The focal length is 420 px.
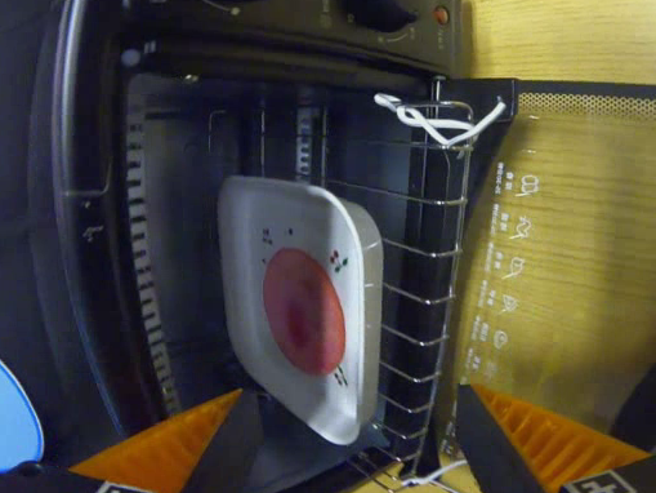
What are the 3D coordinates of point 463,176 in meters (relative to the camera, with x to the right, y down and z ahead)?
(0.060, -0.036, 0.178)

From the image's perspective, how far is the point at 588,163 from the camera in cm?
17.2

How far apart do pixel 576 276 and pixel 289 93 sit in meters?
0.17

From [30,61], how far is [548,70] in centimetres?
63.5

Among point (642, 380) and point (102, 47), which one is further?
point (642, 380)

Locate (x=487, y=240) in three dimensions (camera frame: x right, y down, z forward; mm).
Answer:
(89, -3, 224)

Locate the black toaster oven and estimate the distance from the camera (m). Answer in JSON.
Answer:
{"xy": [102, 129], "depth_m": 0.099}

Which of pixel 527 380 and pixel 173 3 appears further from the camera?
pixel 527 380

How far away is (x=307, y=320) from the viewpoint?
22.4cm

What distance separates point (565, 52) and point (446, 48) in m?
0.06

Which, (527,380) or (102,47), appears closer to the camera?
(102,47)

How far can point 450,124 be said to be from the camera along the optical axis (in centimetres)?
15.5

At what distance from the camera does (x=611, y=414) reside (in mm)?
180

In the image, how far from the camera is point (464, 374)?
0.843 ft

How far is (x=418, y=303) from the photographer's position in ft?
0.68

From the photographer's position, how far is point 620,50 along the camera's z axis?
14.4 centimetres

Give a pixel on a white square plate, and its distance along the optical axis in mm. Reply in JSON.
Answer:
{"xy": [347, 260], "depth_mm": 183}

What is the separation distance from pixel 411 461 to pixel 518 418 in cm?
15.9

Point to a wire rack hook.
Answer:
(440, 128)

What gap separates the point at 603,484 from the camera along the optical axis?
0.06 m
